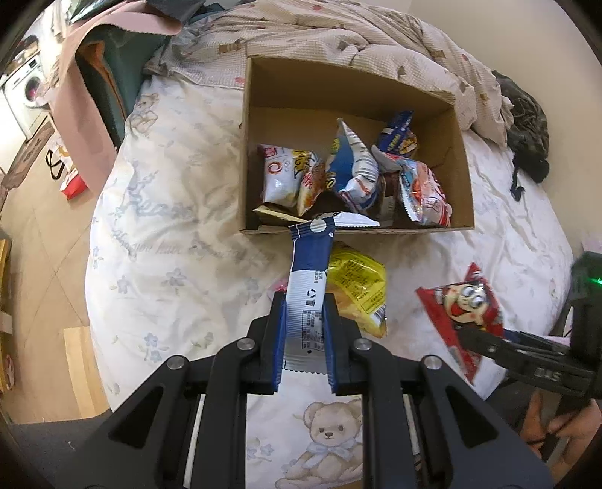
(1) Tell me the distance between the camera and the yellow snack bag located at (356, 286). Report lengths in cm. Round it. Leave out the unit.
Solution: 22
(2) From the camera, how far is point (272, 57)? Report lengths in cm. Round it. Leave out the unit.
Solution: 18
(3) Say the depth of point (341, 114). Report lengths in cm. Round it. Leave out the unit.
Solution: 30
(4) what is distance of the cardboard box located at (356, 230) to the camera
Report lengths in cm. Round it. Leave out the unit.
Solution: 20
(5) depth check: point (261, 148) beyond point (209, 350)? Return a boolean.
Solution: true
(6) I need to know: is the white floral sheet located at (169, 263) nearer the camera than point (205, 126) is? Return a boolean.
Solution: true
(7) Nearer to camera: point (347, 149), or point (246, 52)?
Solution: point (347, 149)
